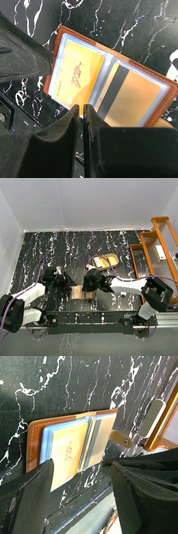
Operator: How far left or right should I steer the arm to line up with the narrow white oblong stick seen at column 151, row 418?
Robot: 7.0in to the right
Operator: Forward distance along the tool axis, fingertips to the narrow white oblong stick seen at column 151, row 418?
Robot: Approximately 8.7in
